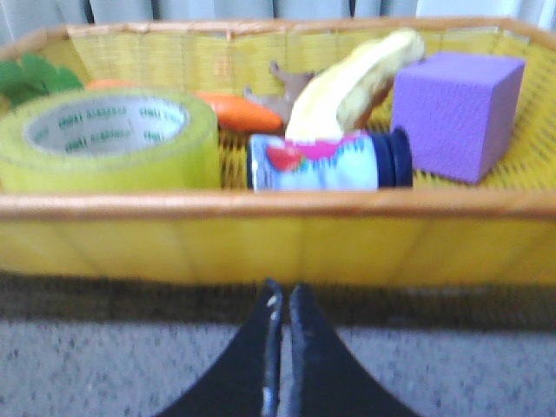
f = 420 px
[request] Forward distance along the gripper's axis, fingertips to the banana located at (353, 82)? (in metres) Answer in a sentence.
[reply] Looking down the gripper's axis, the fingertips are behind the banana located at (353, 82) by 0.198 m.
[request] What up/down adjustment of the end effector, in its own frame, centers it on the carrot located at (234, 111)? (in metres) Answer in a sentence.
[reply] For the arm to point straight at the carrot located at (234, 111), its up/down shift in the gripper's frame is 0.023 m up.
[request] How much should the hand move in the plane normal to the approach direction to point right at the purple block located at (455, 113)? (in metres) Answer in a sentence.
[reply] The alignment correction needed for the purple block located at (455, 113) in the tool frame is 0.104 m to the right and 0.030 m up.
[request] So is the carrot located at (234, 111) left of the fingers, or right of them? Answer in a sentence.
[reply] To grasp the carrot located at (234, 111), the jaws have to slide left.
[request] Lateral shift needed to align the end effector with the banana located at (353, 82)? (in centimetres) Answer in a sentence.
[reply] The off-center distance of the banana located at (353, 82) from the gripper centerline is 5.1 cm to the right.
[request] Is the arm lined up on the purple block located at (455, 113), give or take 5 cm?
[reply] No
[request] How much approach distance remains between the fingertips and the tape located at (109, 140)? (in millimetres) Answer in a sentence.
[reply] The approach depth from the fingertips to the tape located at (109, 140) is about 167 mm.
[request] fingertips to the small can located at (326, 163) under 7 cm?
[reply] No
